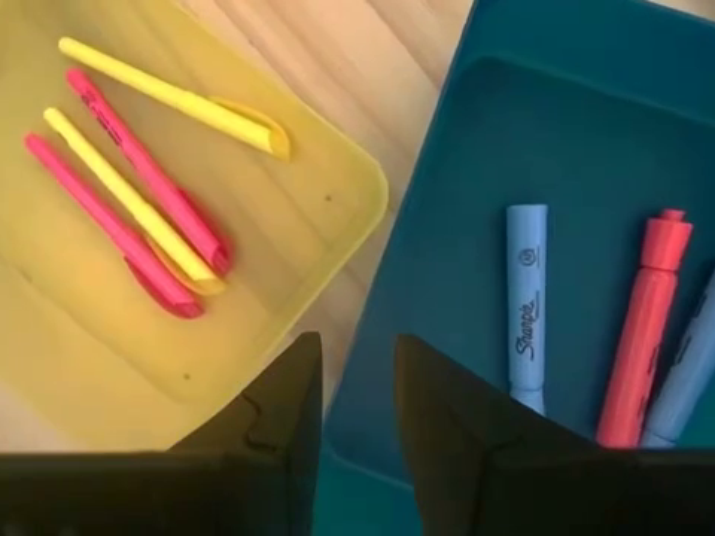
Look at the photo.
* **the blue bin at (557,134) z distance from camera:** 252 millimeters
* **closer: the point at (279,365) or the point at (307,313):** the point at (279,365)
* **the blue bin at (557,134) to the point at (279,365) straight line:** 219 millimeters
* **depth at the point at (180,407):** 279 millimeters
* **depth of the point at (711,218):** 255 millimeters
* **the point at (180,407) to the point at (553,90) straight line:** 267 millimeters
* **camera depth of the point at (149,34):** 250 millimeters
